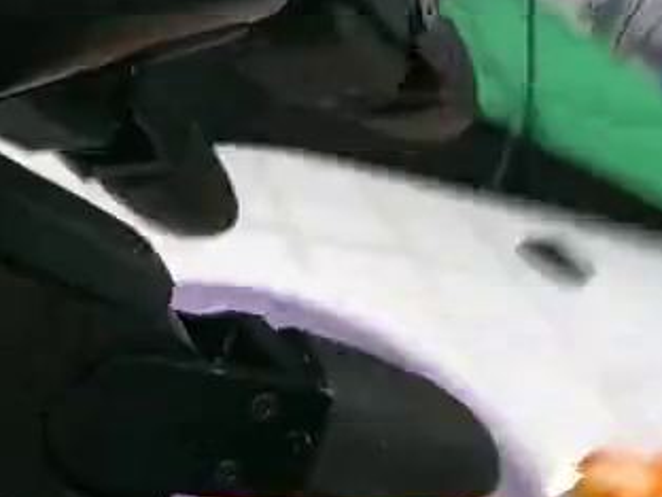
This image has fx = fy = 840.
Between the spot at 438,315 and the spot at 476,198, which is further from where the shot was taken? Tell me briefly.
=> The spot at 476,198 is the more distant one.
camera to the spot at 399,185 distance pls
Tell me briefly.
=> It's about 24.7 inches away.
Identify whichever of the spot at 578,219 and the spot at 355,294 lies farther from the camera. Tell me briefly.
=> That would be the spot at 578,219.
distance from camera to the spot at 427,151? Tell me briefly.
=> The depth is 25.1 inches.
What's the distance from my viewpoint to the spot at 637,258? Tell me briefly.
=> Maybe 27.3 inches.
